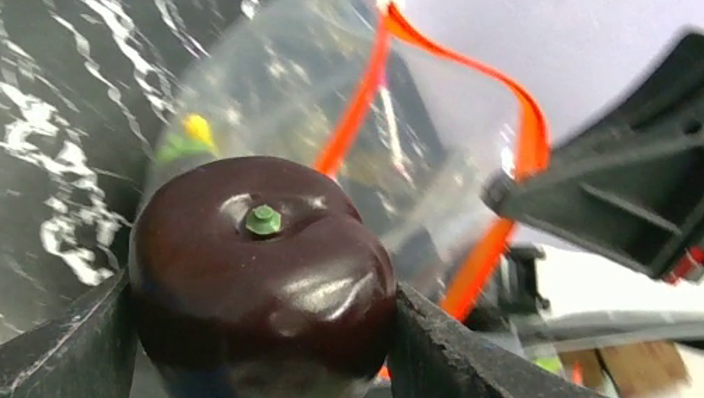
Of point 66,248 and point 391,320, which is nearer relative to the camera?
point 391,320

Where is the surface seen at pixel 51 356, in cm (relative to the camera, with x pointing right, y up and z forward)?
(-4.6, -2.4, 8.6)

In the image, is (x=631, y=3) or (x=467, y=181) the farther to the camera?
(x=631, y=3)

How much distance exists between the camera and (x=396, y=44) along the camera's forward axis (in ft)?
0.788

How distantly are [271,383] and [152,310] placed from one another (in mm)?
28

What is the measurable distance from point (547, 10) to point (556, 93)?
100mm

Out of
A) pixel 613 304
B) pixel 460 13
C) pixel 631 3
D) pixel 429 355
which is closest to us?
pixel 429 355

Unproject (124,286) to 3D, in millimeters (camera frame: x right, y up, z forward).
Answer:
(-50, -19, 128)

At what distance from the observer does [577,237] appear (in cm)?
27.6

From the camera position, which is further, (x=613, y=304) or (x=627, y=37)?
(x=627, y=37)

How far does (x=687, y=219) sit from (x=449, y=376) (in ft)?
0.724

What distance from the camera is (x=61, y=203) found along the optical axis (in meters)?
0.361

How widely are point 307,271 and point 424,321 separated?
24 millimetres

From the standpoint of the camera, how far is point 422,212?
259 millimetres

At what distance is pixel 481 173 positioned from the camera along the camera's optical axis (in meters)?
0.264

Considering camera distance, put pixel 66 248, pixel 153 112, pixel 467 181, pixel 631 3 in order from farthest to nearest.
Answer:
pixel 631 3 → pixel 153 112 → pixel 66 248 → pixel 467 181

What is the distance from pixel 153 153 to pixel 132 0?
117 millimetres

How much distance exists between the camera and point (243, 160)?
0.144 metres

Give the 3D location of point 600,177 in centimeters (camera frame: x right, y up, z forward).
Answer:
(10.1, 0.9, 26.6)

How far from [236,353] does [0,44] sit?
32.6 centimetres

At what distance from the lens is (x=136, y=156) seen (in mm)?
415

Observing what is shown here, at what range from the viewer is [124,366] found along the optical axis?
0.127 meters

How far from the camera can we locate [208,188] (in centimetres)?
13.2
